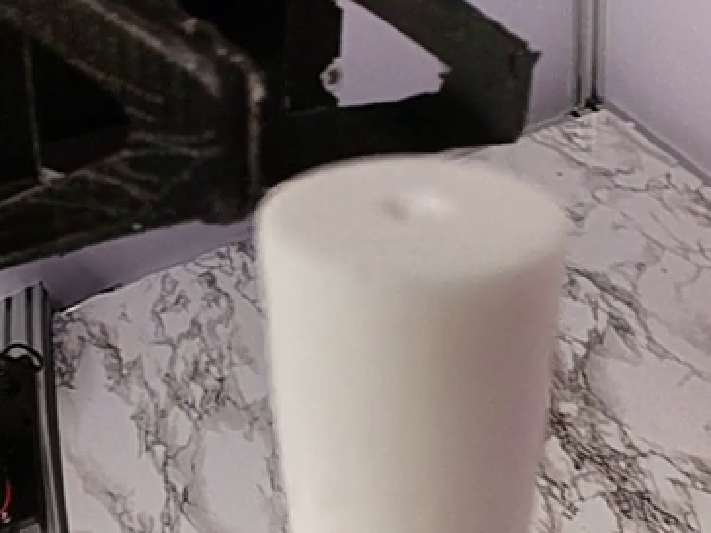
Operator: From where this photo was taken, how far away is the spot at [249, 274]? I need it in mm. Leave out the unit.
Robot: 676
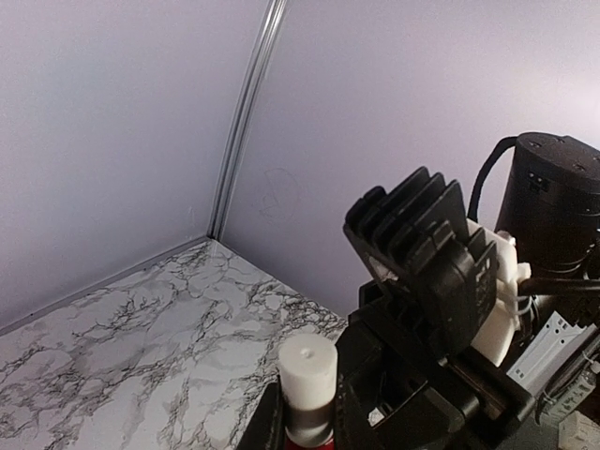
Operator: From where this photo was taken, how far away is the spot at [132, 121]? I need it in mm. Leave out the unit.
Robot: 496
